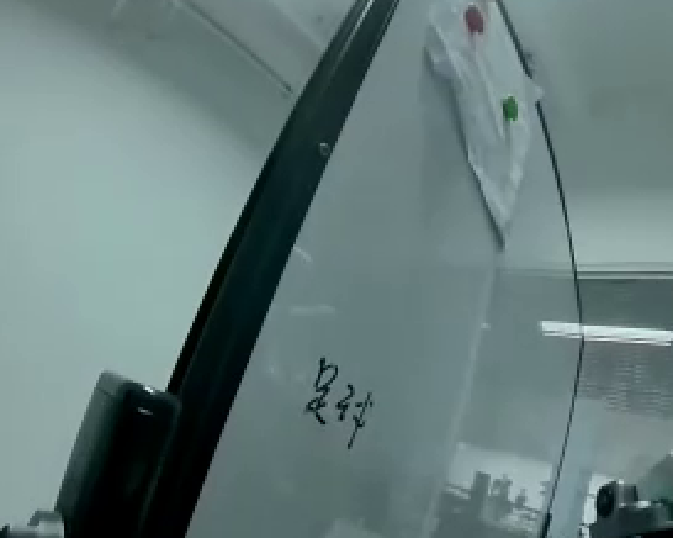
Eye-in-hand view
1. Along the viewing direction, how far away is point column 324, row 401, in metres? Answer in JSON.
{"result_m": 0.152}
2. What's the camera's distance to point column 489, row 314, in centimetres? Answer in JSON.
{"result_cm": 32.2}
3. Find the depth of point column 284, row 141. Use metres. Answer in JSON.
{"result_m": 0.153}
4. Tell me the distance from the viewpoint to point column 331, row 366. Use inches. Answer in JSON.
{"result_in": 6.2}
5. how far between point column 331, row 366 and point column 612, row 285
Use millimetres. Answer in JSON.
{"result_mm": 2168}
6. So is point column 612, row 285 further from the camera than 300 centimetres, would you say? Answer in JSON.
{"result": false}
